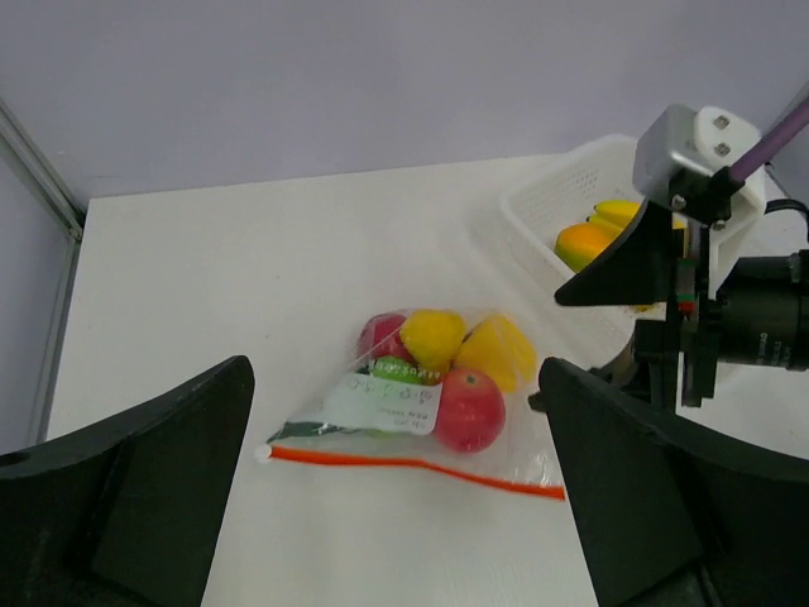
1. so is the white label at pixel (x=379, y=402) left of the tool tip or what
Return a boolean.
true
2. Would a 10 inches advance of the TCP along its approach vector fall short of the white label at pixel (x=379, y=402)? Return a boolean.
false
